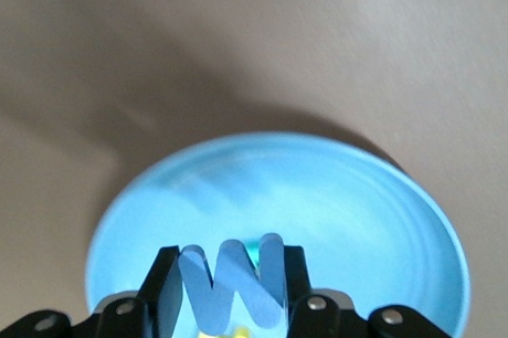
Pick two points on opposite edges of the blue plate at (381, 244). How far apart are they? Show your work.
True span ≈ 17.1 cm
Edges: (105, 214), (458, 242)
Span in the image = √((458 - 105)² + (242 - 214)²) = 354 px
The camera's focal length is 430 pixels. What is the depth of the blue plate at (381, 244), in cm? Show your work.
Distance = focal length · true span / span in the image = 430 · 17.1 / 354 = 20.8 cm
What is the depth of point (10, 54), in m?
0.20
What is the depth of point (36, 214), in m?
0.23
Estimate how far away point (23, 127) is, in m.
0.22
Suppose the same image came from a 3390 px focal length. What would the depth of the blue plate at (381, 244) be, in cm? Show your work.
Distance = focal length · true span / span in the image = 3390 · 17.1 / 354 = 163.8 cm
